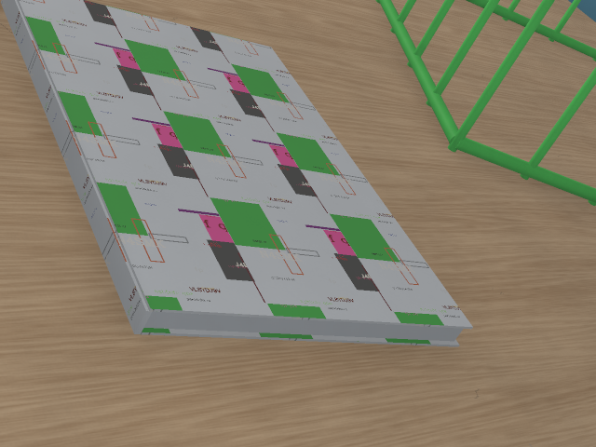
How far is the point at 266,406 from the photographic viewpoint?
29.6 cm

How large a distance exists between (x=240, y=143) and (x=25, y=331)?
0.149m

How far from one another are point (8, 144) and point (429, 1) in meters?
0.484

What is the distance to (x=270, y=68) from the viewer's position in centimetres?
47.7

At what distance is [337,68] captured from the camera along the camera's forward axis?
1.806ft

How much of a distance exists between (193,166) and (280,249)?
4.8 cm

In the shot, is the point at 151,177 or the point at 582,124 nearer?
the point at 151,177

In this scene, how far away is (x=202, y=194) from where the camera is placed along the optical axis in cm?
35.5

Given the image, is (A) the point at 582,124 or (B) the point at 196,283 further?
(A) the point at 582,124

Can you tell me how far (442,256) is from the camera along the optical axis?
42.8 centimetres

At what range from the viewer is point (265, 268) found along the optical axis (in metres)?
0.335

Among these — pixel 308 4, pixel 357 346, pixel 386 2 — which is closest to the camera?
pixel 357 346

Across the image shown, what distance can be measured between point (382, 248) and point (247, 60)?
0.136m

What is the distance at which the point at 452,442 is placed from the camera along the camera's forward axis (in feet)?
1.065

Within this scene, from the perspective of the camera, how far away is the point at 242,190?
37.0cm

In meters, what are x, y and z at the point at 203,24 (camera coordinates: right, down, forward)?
(-0.049, -0.103, 0.510)

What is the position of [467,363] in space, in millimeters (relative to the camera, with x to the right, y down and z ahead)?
(63, 52, 368)

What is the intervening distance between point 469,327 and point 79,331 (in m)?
0.152

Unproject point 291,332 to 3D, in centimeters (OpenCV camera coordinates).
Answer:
(-0.2, 3.6, 32.9)

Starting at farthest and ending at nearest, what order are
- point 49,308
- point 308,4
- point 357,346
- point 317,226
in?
point 308,4, point 317,226, point 357,346, point 49,308

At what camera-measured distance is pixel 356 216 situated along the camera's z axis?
396 mm

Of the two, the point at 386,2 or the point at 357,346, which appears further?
the point at 386,2

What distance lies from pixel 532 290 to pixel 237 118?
0.500ft
